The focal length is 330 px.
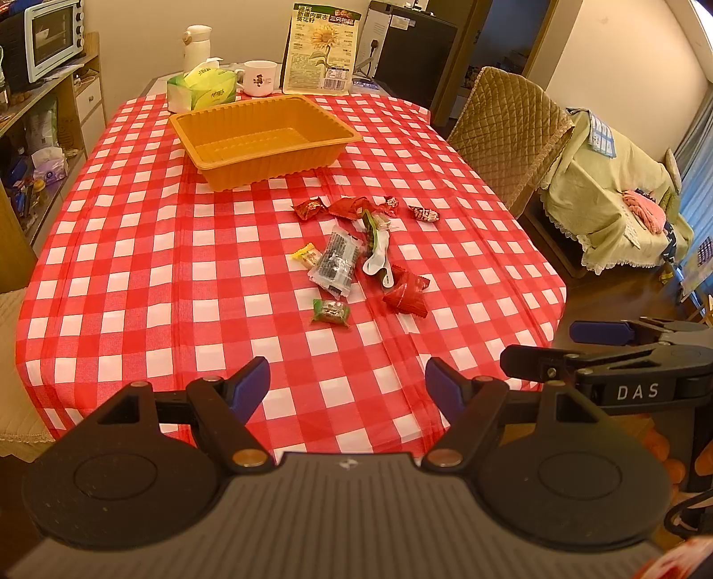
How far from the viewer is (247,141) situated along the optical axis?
56.0 cm

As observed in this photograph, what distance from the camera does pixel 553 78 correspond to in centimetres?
154.9

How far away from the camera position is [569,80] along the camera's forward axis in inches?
60.82

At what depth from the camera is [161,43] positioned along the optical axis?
1.002 m

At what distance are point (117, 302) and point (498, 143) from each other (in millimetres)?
1179

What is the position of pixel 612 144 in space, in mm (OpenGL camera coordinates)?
(1888, 981, -1645)

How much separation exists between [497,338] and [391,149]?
447 millimetres

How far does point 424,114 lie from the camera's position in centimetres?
90.2

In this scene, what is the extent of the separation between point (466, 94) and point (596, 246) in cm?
224.2

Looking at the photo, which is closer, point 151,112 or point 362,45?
point 151,112

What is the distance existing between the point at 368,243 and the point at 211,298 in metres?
0.201

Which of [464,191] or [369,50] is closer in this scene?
[464,191]

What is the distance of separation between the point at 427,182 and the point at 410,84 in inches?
34.88

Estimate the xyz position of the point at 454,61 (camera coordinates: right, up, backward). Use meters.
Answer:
(1.002, 2.055, -2.479)

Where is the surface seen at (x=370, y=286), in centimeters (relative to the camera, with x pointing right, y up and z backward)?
(2.8, -0.6, -39.2)

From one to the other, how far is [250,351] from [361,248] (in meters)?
0.188

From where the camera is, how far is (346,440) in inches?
10.77

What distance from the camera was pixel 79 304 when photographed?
28.8 centimetres

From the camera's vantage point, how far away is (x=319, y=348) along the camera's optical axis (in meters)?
0.330

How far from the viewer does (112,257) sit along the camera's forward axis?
34.0cm

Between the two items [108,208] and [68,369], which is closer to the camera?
[68,369]

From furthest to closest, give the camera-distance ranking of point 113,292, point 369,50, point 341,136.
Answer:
point 369,50, point 341,136, point 113,292

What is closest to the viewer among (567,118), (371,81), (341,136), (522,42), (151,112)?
(341,136)
